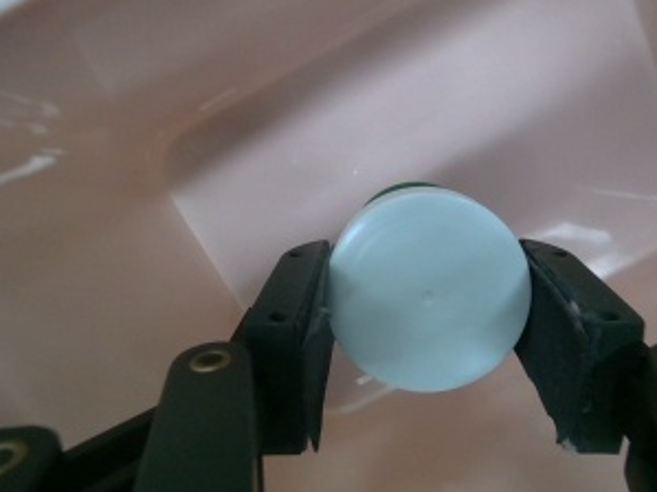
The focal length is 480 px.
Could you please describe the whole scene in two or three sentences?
Two black gripper fingers hold an object with a smooth, pale bluish-white top, and a sliver of dark green shows behind its upper edge. Beneath it is a glossy, pale pinkish surface with a recessed area, which looks like the inside of a basin or tub. Soft shadows and a few bright reflections fall across that surface.
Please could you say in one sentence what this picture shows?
The picture shows a black two-fingered gripper holding a round, pale-topped object above a shiny, pinkish basin-like surface.
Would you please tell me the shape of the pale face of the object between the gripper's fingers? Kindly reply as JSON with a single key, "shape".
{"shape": "circle"}
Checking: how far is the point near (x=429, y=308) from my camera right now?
roughly 9.2 centimetres
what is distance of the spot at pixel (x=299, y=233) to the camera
roughly 20.7 centimetres
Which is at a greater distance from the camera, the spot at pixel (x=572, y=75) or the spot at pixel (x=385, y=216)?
the spot at pixel (x=572, y=75)
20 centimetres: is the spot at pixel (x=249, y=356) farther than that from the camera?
no
